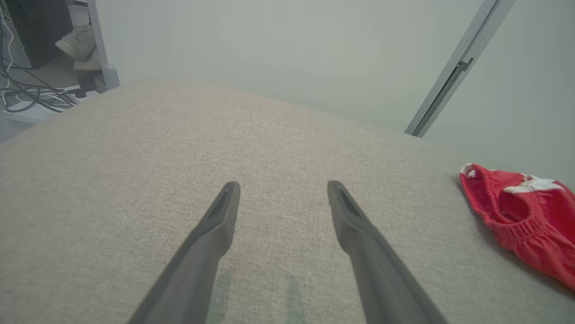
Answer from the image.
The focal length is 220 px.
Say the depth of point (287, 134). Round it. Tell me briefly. Maybe 30 cm.
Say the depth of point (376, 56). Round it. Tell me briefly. Maybe 60 cm.
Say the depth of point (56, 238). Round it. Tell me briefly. Maybe 15 cm.
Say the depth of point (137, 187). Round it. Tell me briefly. Maybe 19 cm.
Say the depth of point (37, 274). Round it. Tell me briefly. Maybe 13 cm.
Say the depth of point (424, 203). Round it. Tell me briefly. Maybe 24 cm.
